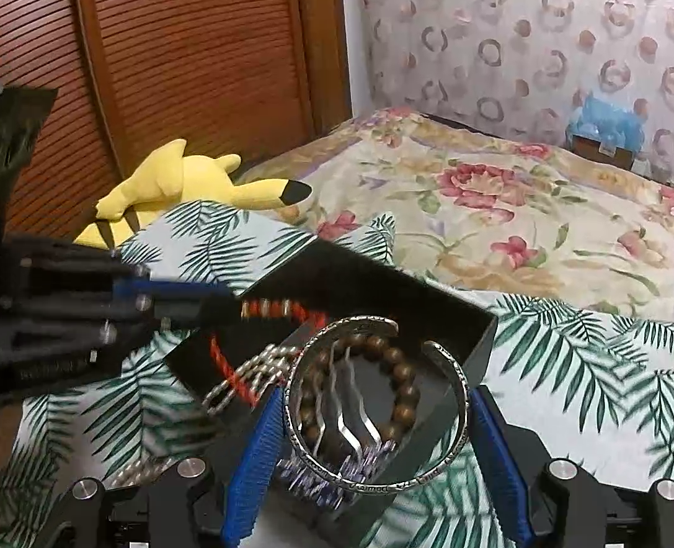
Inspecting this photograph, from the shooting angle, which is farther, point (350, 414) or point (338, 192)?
point (338, 192)

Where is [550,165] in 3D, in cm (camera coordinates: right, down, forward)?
(65.7, -35.3, 103.2)

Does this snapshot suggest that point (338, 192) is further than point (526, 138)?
No

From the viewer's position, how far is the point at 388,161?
1.145 m

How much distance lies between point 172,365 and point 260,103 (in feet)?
3.751

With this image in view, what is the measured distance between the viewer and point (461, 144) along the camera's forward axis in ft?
3.949

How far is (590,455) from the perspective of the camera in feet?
0.525

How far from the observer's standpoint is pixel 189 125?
3.209 ft

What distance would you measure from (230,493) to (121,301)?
0.100m

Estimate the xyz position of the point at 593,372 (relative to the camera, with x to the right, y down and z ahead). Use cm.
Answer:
(16.3, 6.2, 19.9)

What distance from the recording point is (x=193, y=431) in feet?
0.711

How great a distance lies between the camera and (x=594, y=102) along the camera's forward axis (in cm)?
139.4

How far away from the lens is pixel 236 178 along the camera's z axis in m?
0.983

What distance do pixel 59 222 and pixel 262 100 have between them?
0.728 m

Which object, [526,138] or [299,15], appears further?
[526,138]

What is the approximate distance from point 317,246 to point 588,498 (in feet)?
0.698

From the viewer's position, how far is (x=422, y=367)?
0.719 ft

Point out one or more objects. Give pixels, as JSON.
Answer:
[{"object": "box", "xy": [459, 346]}, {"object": "silver cuff bangle", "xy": [459, 383]}, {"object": "brown bead bracelet", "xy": [403, 377]}, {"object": "red cord", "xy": [230, 370]}]
